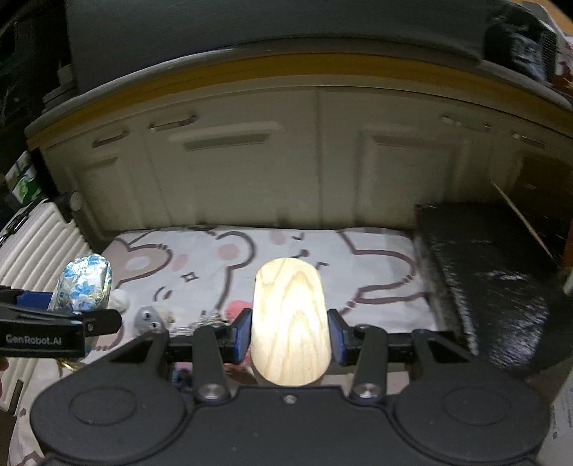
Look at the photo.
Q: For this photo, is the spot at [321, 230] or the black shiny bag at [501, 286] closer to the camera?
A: the black shiny bag at [501, 286]
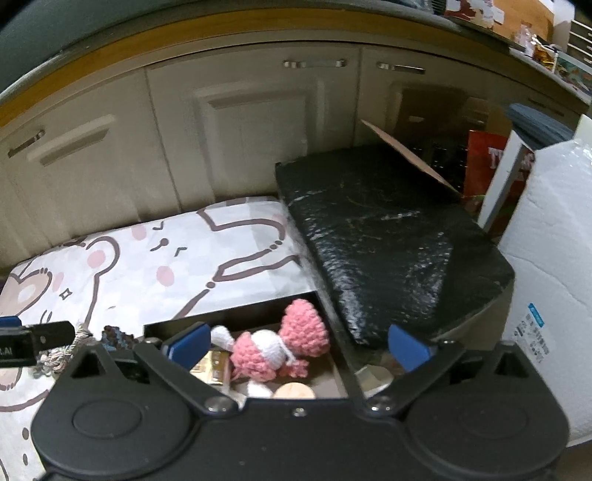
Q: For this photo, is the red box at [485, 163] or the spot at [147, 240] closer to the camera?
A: the red box at [485, 163]
